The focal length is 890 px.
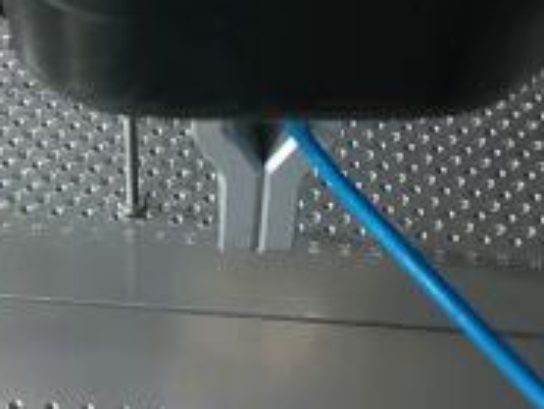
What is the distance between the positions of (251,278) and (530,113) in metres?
0.262

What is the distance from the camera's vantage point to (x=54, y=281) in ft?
1.784

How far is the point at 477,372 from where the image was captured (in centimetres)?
53.4

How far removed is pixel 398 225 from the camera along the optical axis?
1.972 ft

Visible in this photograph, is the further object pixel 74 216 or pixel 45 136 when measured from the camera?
pixel 45 136

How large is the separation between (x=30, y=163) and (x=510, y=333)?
329mm

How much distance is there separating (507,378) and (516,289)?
0.065m

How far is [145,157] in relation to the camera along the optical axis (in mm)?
619

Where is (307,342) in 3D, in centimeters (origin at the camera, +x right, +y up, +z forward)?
(2.1, -8.2, 53.5)

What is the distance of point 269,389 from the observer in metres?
0.512

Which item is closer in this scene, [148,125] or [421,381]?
[421,381]

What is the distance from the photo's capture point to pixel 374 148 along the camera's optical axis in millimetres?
644

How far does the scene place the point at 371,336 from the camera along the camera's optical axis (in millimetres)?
541

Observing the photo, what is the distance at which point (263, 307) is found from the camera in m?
0.547

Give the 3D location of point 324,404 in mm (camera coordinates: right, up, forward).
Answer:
(29, -112, 510)

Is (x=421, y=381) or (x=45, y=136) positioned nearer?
(x=421, y=381)

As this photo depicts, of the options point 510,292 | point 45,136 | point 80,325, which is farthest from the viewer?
point 45,136

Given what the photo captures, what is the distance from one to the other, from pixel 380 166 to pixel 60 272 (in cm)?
23.5

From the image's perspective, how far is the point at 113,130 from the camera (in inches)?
24.90

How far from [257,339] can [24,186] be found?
0.627 ft

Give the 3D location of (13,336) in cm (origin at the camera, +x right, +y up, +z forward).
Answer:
(-15.2, -7.8, 51.5)

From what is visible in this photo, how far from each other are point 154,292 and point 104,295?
0.101 feet

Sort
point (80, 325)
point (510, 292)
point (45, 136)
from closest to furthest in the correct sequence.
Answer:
point (80, 325) → point (510, 292) → point (45, 136)
